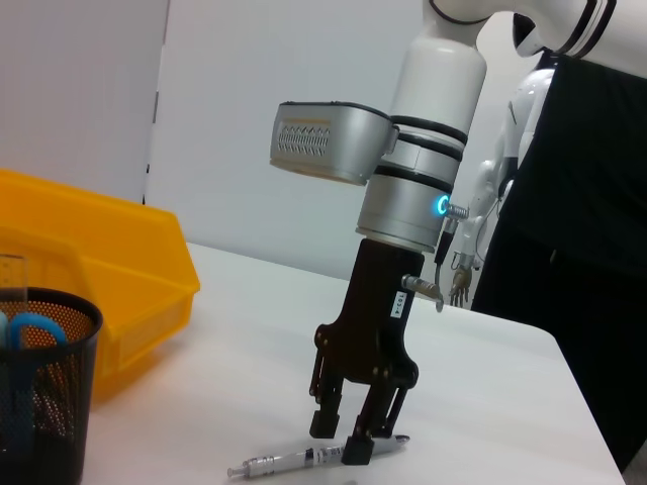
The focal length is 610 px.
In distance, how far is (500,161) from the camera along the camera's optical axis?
82.02 inches

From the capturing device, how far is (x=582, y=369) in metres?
1.13

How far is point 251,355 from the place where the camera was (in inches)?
22.50

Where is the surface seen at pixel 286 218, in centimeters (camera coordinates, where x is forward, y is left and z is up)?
(86.3, 4.2, 3.7)

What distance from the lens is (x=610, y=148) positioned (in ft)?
3.30

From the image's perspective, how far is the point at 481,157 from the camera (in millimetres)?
2293

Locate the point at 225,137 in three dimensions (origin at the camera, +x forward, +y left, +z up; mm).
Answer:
(846, 124, 147)

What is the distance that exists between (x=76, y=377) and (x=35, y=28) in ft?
1.34

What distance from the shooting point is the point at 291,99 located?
823 mm

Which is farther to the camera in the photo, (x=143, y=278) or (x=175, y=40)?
(x=175, y=40)

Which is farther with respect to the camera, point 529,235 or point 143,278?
point 529,235

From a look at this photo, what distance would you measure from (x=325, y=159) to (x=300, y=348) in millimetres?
300

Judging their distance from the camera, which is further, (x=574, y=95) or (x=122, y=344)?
(x=574, y=95)

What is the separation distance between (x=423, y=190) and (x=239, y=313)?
0.34 metres

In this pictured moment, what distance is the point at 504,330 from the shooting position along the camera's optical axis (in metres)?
0.77

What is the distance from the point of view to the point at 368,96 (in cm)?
80.9

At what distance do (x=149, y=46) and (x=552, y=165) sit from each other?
2.197 feet
